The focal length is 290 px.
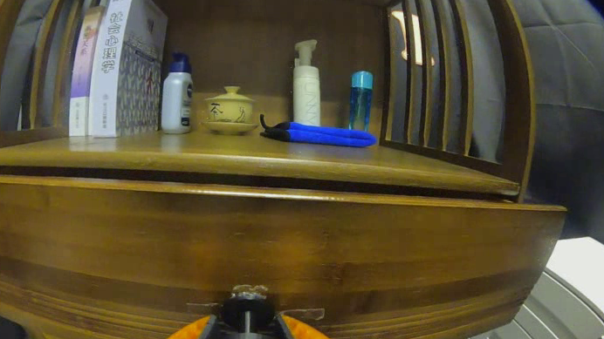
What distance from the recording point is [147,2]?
301mm

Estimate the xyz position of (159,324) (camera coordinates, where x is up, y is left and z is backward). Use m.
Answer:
(-0.104, 0.081, -0.128)

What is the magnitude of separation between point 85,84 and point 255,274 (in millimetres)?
371

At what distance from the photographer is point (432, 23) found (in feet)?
1.212

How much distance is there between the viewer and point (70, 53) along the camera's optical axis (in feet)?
0.872

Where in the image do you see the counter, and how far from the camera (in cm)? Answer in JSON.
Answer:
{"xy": [238, 157], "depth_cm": 18.6}

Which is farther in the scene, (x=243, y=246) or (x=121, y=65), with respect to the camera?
(x=121, y=65)

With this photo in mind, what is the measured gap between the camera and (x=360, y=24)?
51.8 cm

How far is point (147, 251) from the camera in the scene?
0.122 meters

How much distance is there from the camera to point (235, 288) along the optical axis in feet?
0.436

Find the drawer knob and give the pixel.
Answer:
[247,312]

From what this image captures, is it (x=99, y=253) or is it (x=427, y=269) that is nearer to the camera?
(x=99, y=253)

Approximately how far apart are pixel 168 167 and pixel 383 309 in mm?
175

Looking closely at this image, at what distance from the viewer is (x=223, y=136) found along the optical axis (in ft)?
1.208

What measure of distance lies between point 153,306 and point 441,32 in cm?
49.5

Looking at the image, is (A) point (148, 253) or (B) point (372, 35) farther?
(B) point (372, 35)

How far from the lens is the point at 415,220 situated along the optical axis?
5.73 inches

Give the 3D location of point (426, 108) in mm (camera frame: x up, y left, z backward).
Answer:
(113, -198, -412)
